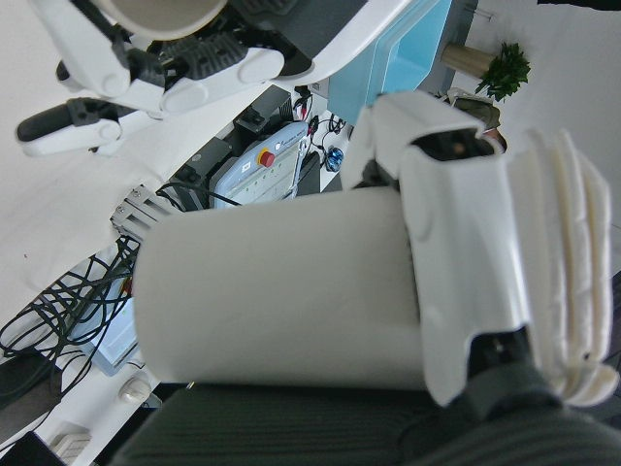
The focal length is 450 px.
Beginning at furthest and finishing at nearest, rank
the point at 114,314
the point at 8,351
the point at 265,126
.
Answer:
1. the point at 265,126
2. the point at 114,314
3. the point at 8,351

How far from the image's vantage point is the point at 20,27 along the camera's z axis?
42.3 cm

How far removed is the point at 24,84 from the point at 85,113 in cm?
32.2

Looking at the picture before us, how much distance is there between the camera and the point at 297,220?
0.123m

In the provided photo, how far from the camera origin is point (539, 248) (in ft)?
0.304

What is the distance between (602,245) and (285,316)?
0.073 m

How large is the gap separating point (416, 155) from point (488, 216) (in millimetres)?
20

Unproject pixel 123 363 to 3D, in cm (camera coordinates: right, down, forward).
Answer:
(-38.8, 26.2, 92.7)

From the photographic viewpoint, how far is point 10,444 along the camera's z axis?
740mm

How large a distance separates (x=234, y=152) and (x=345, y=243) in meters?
0.770

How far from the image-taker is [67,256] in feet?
2.051

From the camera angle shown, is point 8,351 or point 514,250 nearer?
point 514,250

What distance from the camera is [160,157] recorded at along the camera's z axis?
687mm

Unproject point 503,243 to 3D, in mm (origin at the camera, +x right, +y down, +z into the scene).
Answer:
(38, 1, 89)

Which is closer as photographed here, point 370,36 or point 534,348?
point 534,348

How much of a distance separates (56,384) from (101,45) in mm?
717

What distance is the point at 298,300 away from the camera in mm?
114

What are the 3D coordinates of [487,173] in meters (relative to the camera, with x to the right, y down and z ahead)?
(0.036, -0.013, 0.091)

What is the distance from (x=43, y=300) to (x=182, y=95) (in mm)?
583

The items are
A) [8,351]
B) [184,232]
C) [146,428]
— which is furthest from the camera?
[8,351]

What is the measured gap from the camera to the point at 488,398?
0.082 meters

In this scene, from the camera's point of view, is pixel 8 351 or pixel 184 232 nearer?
pixel 184 232

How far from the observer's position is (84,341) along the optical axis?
765 mm
